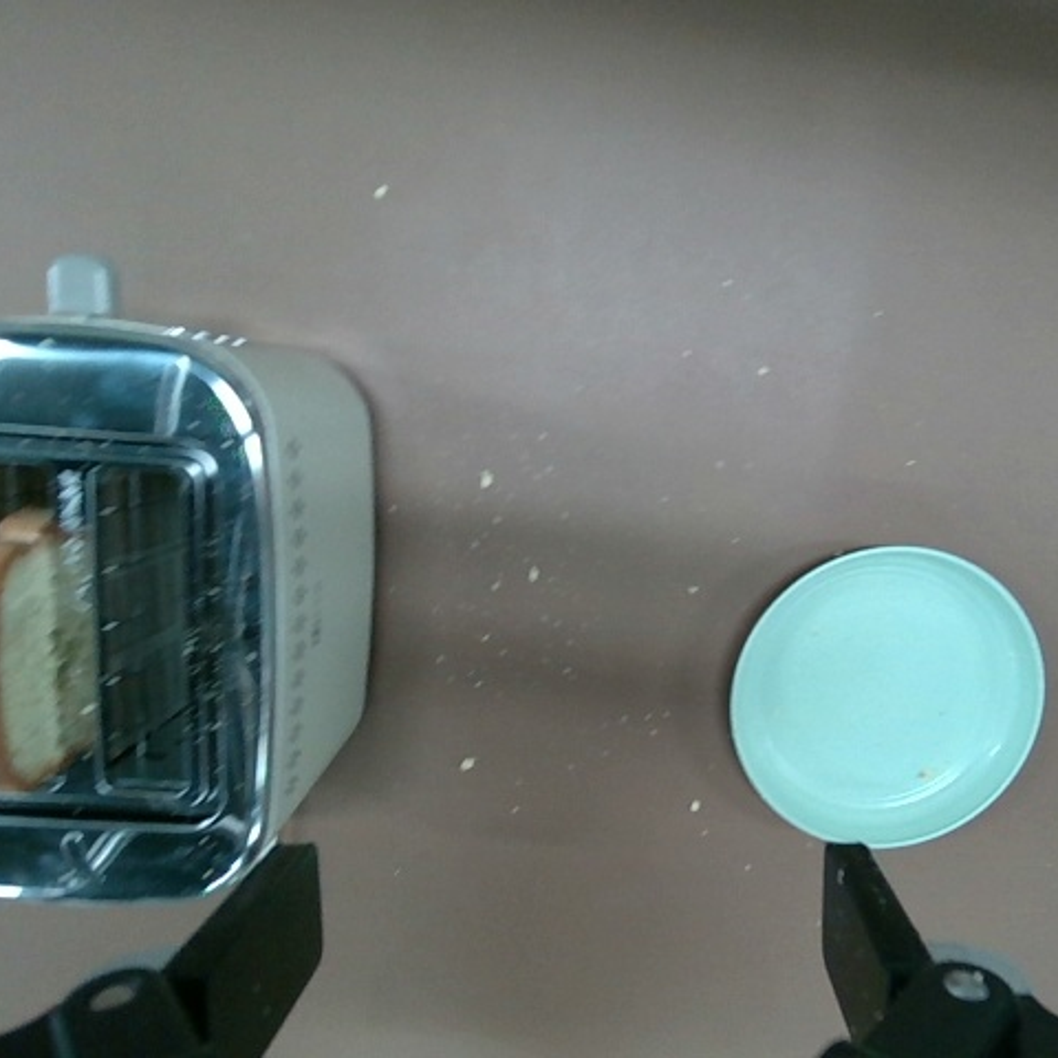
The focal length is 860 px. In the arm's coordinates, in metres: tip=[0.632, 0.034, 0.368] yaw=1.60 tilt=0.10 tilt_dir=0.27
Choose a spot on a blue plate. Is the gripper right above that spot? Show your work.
Blue plate: at (889, 677)
Where the gripper would land: (598, 528)
Error right in the image ≈ 0.185 m
Error up in the image ≈ -0.100 m
Image right, in the arm's axes = (cos(yaw), sin(yaw)) = (cos(1.60), sin(1.60)) = (-0.029, 1.000)
Image up, in the arm's axes = (-sin(yaw), cos(yaw)) = (-1.000, -0.029)
Move = error right * image right + error up * image up = 0.185 * (-0.029, 1.000) + (-0.100) * (-1.000, -0.029) = (0.095, 0.188) m
New position = tip + move = (0.632, 0.034) + (0.095, 0.188) = (0.727, 0.222) m
Distance to move = sqrt(0.095^2 + 0.188^2) = 0.211 m
Lined up (within 0.02 m)? 0.211 >= 0.02, so no
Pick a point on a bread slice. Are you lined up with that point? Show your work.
Bread slice: at (16, 633)
Where the gripper would land: (598, 528)
Error right in the image ≈ -0.215 m
Error up in the image ≈ 0.002 m
Image right, in the arm's axes = (cos(yaw), sin(yaw)) = (cos(1.60), sin(1.60)) = (-0.029, 1.000)
Image up, in the arm's axes = (-sin(yaw), cos(yaw)) = (-1.000, -0.029)
Move = error right * image right + error up * image up = -0.215 * (-0.029, 1.000) + 0.002 * (-1.000, -0.029) = (0.004, -0.215) m
New position = tip + move = (0.632, 0.034) + (0.004, -0.215) = (0.636, -0.181) m
Distance to move = sqrt(0.004^2 + (-0.215)^2) = 0.215 m
Lined up (within 0.02 m)? 0.215 >= 0.02, so no
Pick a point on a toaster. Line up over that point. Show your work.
Toaster: at (197, 457)
Where the gripper would land: (598, 528)
Error right in the image ≈ -0.155 m
Error up in the image ≈ 0.065 m
Image right, in the arm's axes = (cos(yaw), sin(yaw)) = (cos(1.60), sin(1.60)) = (-0.029, 1.000)
Image up, in the arm's axes = (-sin(yaw), cos(yaw)) = (-1.000, -0.029)
Move = error right * image right + error up * image up = -0.155 * (-0.029, 1.000) + 0.065 * (-1.000, -0.029) = (-0.061, -0.157) m
New position = tip + move = (0.632, 0.034) + (-0.061, -0.157) = (0.571, -0.123) m
Distance to move = sqrt((-0.061)^2 + (-0.157)^2) = 0.168 m
Already lined up (within 0.02 m)? 0.168 >= 0.02, so no
